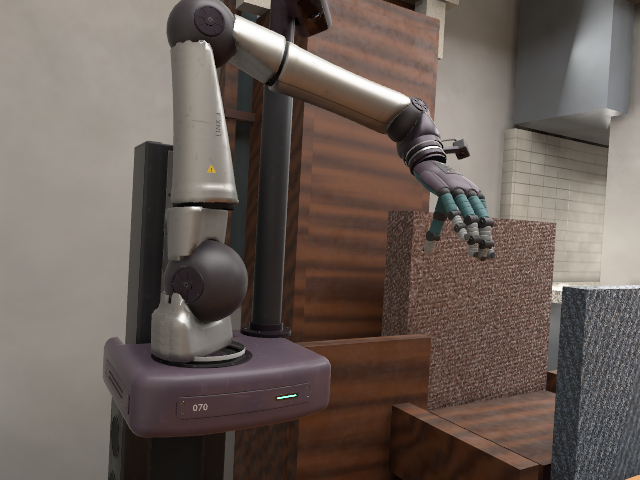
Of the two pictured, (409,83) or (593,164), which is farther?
(593,164)

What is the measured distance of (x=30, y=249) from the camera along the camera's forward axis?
1730mm

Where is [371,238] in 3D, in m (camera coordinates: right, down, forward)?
(0.179, -0.005, 1.820)

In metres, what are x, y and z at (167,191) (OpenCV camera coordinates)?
(-0.235, -0.075, 0.807)

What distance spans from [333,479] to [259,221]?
2.629 ft

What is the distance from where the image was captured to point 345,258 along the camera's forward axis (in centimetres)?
176.9

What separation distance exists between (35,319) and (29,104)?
710mm

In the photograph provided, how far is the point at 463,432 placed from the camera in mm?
1264

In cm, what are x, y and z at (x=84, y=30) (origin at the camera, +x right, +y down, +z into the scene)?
(-80.3, -71.5, 178.3)

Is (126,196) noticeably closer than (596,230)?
Yes

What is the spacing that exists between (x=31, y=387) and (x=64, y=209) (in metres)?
0.606

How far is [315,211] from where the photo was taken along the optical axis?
1701 millimetres

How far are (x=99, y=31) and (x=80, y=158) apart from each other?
44.5 centimetres

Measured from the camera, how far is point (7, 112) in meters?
1.680

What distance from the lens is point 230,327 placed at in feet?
2.594

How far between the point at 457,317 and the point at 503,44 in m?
1.854

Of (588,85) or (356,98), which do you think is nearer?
(356,98)

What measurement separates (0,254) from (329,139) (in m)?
1.128

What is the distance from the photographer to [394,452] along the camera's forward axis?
55.93 inches

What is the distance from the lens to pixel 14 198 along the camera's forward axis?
1.701 m

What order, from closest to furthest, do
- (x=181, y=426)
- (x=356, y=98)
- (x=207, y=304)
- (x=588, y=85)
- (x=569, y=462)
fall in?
(x=181, y=426)
(x=207, y=304)
(x=356, y=98)
(x=569, y=462)
(x=588, y=85)

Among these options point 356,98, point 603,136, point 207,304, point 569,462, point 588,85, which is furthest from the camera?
point 603,136

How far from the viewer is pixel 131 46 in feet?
6.110
